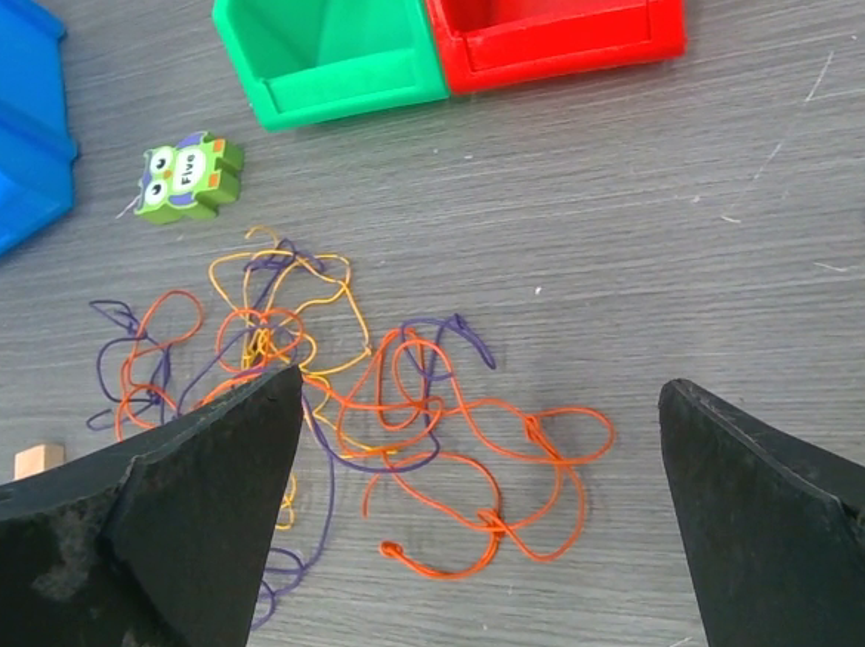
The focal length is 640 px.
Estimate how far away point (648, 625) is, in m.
0.260
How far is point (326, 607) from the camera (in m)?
0.311
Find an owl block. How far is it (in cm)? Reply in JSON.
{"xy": [188, 183], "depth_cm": 40.2}
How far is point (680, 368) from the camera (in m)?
0.284
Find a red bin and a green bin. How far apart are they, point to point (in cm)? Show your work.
Red bin: at (580, 21), depth ≈ 30.1 cm
Green bin: at (323, 24), depth ≈ 42.0 cm
Offset across the image ≈ 16.2 cm
Depth offset = 42.0 - 30.1 = 11.9 cm
Total distance = sqrt(offset across the image^2 + depth offset^2) = sqrt(16.2^2 + 11.9^2) = 20.1 cm
